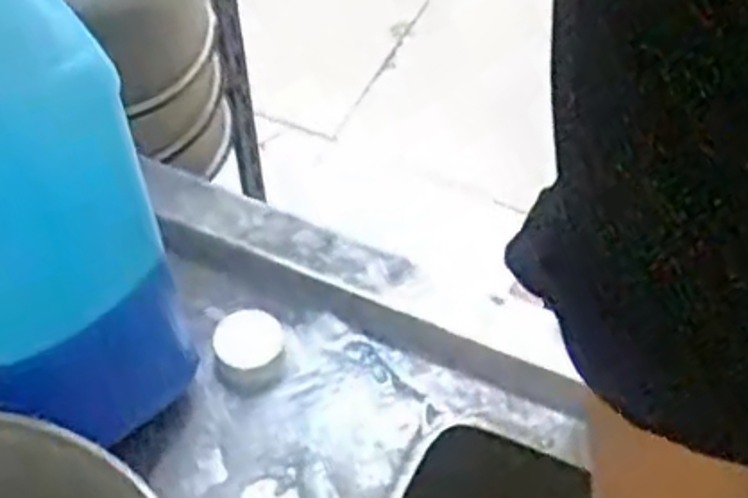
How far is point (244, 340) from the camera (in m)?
0.61
